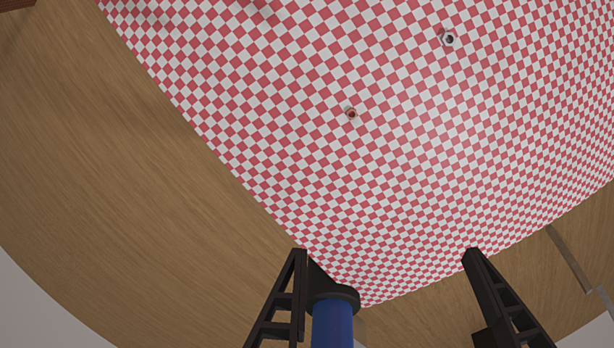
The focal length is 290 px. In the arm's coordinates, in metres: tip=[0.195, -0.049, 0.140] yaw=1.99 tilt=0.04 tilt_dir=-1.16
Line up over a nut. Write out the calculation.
Nut: pixel (352, 116)
Going straight down, the gripper lands at: (356, 110)
Gap right in the picture ≈ -0.003 m
Gap up in the picture ≈ -0.004 m
Picture right, in the arm's axes = (cos(yaw), sin(yaw)) = (cos(1.99), sin(1.99)) = (-0.407, 0.913)
Picture up, in the arm's axes = (-sin(yaw), cos(yaw)) = (-0.913, -0.407)
Move = gap right × picture right + gap up × picture up = -0.003 × (-0.407, 0.913) + (-0.004) × (-0.913, -0.407) = (0.005, -0.001) m
Goal = tip + move = (0.195, -0.049) + (0.005, -0.001) = (0.200, -0.050) m
Distance to move = √(0.005² + (-0.001)²) = 0.005 m
Lined up already (within 0.02 m)? 0.005 < 0.02, so yes
